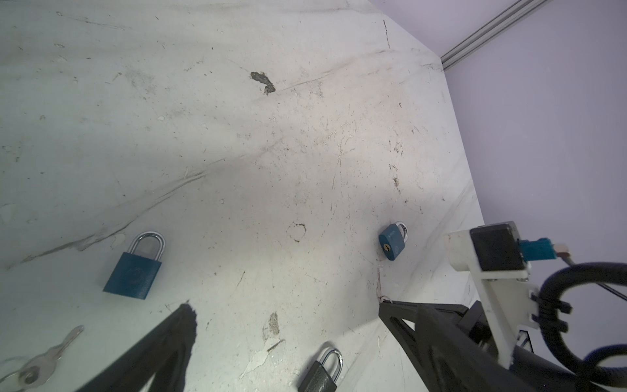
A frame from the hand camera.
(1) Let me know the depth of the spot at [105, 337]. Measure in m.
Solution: 0.143 metres
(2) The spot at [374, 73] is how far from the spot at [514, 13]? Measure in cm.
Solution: 46.5 centimetres
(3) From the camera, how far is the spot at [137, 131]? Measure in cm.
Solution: 17.9 centimetres
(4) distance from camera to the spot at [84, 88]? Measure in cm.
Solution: 16.7 centimetres
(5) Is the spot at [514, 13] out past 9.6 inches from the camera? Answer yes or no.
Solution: yes
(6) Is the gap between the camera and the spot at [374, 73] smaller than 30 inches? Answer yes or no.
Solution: yes
